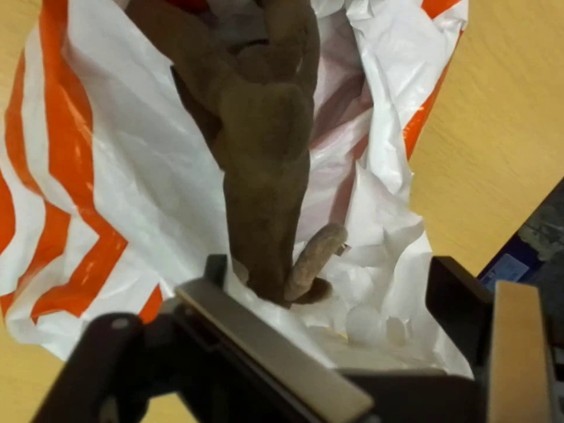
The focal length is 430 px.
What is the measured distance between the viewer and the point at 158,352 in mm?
108

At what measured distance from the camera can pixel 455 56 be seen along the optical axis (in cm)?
35.7

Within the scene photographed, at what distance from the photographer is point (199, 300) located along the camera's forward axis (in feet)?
0.378

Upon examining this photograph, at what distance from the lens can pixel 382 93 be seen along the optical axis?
0.283 m

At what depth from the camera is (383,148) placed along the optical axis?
11.83 inches

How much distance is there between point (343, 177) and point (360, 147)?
2.4 centimetres

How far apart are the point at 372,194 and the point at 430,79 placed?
0.087m

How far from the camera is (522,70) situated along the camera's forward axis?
0.387m

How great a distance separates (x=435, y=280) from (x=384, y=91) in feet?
0.517

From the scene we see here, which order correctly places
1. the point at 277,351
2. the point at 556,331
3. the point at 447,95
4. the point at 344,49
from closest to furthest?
the point at 277,351 → the point at 556,331 → the point at 344,49 → the point at 447,95

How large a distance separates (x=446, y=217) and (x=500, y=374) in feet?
1.222

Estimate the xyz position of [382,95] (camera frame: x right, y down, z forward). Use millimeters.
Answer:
(64, -75, 284)

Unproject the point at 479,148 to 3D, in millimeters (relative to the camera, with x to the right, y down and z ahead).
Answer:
(181, -58, 413)

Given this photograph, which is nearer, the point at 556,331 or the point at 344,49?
the point at 556,331

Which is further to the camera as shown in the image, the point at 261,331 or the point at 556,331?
the point at 556,331

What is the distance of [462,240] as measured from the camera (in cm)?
46.4

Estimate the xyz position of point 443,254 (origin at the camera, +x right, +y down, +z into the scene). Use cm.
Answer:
(16.7, 4.5, 46.4)

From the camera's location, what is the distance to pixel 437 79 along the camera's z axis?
308 mm

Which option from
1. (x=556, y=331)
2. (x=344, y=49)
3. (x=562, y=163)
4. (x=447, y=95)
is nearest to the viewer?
(x=556, y=331)

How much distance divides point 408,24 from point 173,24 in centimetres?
15.4

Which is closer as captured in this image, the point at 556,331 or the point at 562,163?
the point at 556,331

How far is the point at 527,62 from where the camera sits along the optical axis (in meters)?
0.385

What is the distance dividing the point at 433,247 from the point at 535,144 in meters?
0.136
